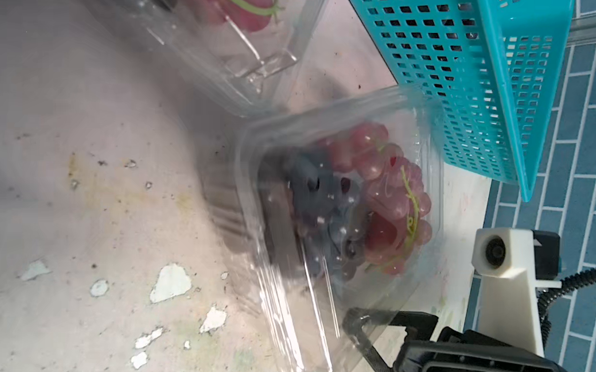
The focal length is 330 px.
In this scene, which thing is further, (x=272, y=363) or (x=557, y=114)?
(x=557, y=114)

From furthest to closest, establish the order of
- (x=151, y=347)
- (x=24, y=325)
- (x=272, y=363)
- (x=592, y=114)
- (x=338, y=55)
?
(x=592, y=114) → (x=338, y=55) → (x=272, y=363) → (x=151, y=347) → (x=24, y=325)

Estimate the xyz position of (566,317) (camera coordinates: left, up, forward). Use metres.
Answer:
(-0.513, -0.233, 0.535)

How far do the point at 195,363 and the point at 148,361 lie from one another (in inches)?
1.10

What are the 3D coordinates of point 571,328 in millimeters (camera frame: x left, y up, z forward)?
(-518, -248, 525)

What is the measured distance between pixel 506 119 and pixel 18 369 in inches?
12.28

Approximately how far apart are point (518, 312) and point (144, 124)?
22.0cm

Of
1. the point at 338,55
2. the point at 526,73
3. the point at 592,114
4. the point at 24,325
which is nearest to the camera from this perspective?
the point at 24,325

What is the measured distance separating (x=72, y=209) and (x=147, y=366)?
81 mm

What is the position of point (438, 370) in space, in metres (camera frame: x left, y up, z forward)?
(-0.081, -0.100, 0.167)

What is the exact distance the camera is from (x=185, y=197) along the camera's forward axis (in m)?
0.177

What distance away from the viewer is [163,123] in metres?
0.168

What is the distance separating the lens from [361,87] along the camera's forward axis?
279 mm

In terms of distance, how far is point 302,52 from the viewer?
8.88 inches

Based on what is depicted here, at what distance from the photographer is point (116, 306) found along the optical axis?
6.15 inches

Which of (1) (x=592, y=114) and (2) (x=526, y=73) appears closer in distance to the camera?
(2) (x=526, y=73)

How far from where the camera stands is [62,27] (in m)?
0.143

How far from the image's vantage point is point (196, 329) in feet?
0.603

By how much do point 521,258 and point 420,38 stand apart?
0.159m

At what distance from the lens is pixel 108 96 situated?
0.153m

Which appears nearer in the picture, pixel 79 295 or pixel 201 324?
pixel 79 295

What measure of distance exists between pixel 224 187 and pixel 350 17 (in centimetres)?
15.9

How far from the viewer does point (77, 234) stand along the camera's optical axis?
0.478 feet
